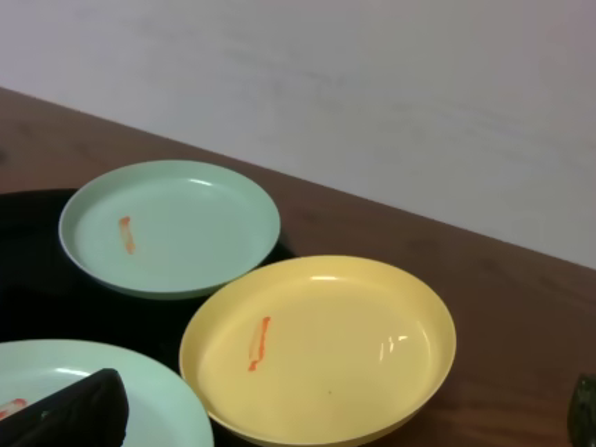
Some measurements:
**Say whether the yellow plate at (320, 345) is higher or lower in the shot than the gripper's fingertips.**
higher

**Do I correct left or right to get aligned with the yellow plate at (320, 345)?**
left

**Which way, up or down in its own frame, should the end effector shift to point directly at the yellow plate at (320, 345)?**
down

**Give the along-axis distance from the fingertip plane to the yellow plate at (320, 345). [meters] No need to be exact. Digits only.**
0.20

